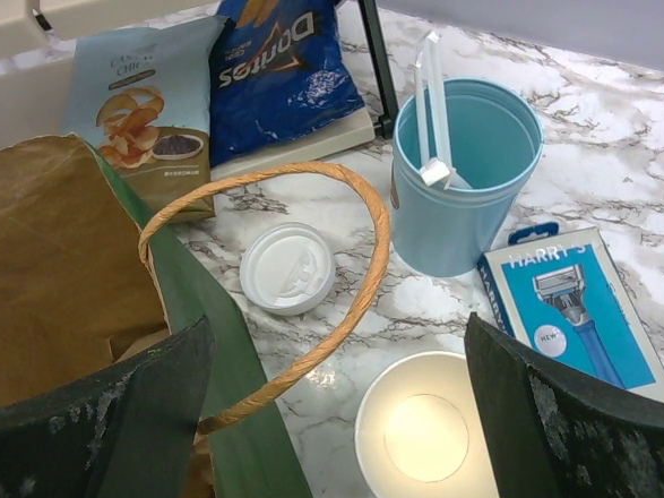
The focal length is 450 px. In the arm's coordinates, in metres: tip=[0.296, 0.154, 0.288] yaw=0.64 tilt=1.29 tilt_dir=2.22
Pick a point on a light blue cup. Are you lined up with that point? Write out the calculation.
Light blue cup: at (445, 229)
Spot straight below the gripper: (365, 421)
Error right in the image: about 0.070 m
Error up in the image: about 0.135 m
Image right, in the arm's axes = (cos(yaw), sin(yaw)) = (cos(0.64), sin(0.64)) = (0.802, 0.597)
Image up, in the arm's axes = (-sin(yaw), cos(yaw)) = (-0.597, 0.802)
Move = error right * image right + error up * image up = 0.070 * (0.802, 0.597) + 0.135 * (-0.597, 0.802) = (-0.024, 0.150) m
Target = tip + move = (0.296, 0.154) + (-0.024, 0.150) = (0.272, 0.304) m
Length of the move = sqrt((-0.024)^2 + 0.150^2) = 0.152 m
Lined up (within 0.02 m)? 0.152 >= 0.02, so no
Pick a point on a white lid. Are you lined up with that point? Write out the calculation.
White lid: at (289, 266)
Spot straight below the gripper: (365, 421)
Error right in the image: about -0.071 m
Error up in the image: about 0.144 m
Image right, in the arm's axes = (cos(yaw), sin(yaw)) = (cos(0.64), sin(0.64)) = (0.802, 0.597)
Image up, in the arm's axes = (-sin(yaw), cos(yaw)) = (-0.597, 0.802)
Move = error right * image right + error up * image up = -0.071 * (0.802, 0.597) + 0.144 * (-0.597, 0.802) = (-0.143, 0.073) m
Target = tip + move = (0.296, 0.154) + (-0.143, 0.073) = (0.153, 0.227) m
Length of the move = sqrt((-0.143)^2 + 0.073^2) = 0.161 m
Lined up (within 0.02 m)? 0.161 >= 0.02, so no
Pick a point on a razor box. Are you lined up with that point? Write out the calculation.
Razor box: at (554, 289)
Spot straight below the gripper: (365, 421)
Error right in the image: about 0.177 m
Error up in the image: about 0.107 m
Image right, in the arm's axes = (cos(yaw), sin(yaw)) = (cos(0.64), sin(0.64)) = (0.802, 0.597)
Image up, in the arm's axes = (-sin(yaw), cos(yaw)) = (-0.597, 0.802)
Move = error right * image right + error up * image up = 0.177 * (0.802, 0.597) + 0.107 * (-0.597, 0.802) = (0.078, 0.191) m
Target = tip + move = (0.296, 0.154) + (0.078, 0.191) = (0.374, 0.345) m
Length of the move = sqrt(0.078^2 + 0.191^2) = 0.206 m
Lined up (within 0.02 m)? 0.206 >= 0.02, so no
